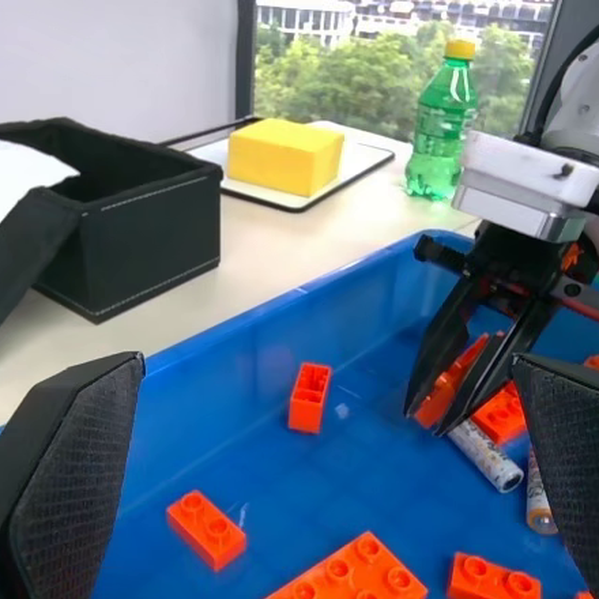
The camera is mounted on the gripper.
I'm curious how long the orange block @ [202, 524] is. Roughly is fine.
3 cm.
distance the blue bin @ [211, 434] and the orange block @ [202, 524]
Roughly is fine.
5 cm.
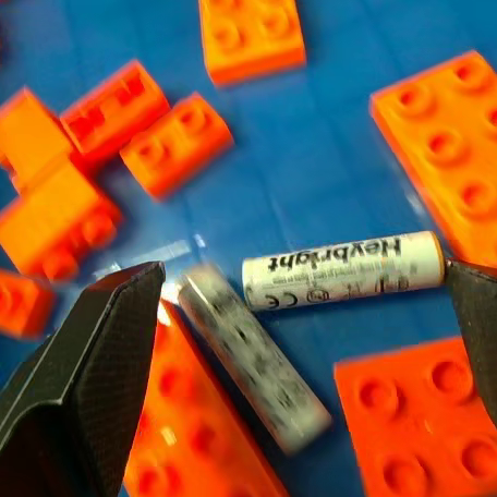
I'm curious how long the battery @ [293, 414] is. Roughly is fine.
5 cm.
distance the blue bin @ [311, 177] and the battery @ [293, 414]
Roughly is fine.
7 cm.
